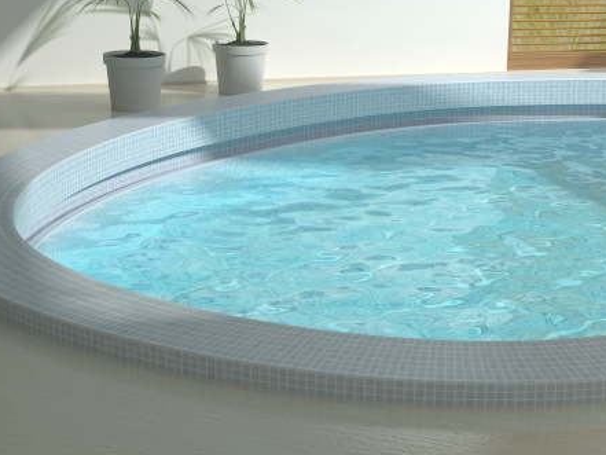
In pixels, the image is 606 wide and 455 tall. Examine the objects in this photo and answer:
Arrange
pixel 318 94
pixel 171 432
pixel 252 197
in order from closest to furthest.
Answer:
pixel 171 432 < pixel 252 197 < pixel 318 94

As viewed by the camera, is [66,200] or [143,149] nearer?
[66,200]

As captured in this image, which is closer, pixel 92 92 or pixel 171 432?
pixel 171 432

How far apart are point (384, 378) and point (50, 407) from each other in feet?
3.23

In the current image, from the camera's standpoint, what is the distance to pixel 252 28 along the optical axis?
949cm

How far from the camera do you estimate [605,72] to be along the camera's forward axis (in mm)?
10481

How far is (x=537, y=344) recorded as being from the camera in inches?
156

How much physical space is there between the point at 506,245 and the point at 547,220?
577mm

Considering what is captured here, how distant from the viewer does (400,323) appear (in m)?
5.12

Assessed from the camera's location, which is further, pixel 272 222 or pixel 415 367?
pixel 272 222

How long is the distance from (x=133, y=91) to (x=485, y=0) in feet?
10.9

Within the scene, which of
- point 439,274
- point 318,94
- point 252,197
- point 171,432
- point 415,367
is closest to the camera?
point 171,432

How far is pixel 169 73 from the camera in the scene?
9397 millimetres

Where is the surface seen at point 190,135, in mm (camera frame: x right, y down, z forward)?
(-700, -580, 7763)

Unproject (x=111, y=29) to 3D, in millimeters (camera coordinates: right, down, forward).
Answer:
(-1402, -1466, 9176)

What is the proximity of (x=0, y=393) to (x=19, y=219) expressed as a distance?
209 cm

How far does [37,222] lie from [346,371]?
3.16m

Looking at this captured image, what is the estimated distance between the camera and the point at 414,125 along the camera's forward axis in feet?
30.4

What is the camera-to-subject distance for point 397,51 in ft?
32.5

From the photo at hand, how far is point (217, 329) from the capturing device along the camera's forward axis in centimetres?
411

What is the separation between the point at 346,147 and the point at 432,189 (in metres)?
1.27

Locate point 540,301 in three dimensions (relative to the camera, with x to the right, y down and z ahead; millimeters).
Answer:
(1060, 334, 5387)

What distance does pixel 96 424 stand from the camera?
3.61 m
